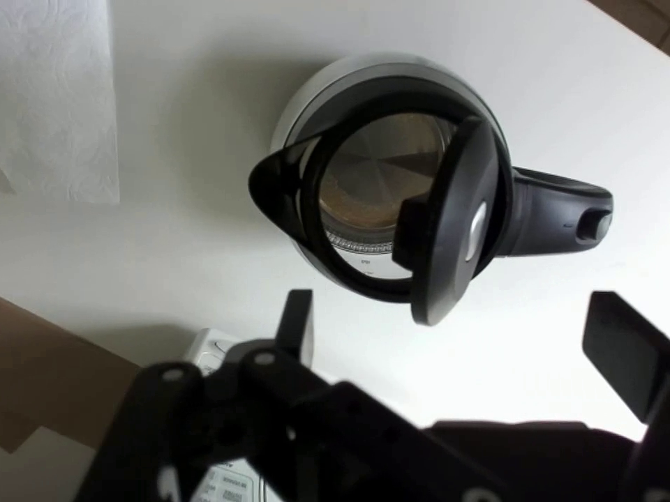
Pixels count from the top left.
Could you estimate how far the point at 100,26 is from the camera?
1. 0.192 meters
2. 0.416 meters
2
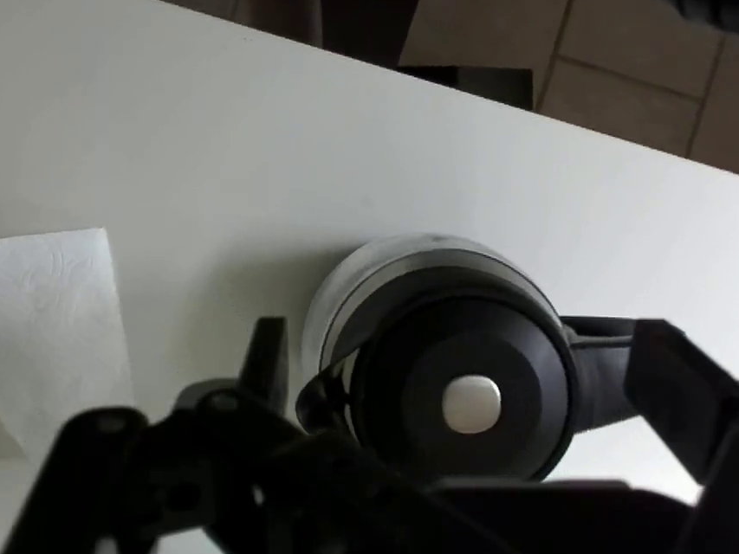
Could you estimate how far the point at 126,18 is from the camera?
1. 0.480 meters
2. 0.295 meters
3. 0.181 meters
1
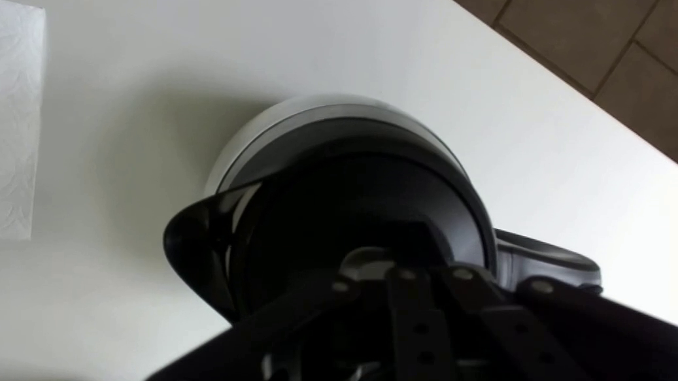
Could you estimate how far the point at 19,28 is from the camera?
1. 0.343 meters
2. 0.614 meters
1
